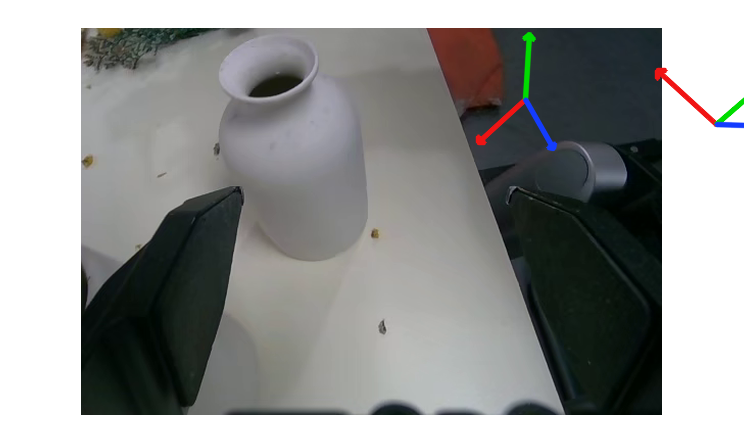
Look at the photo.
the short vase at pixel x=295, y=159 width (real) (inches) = 2.8
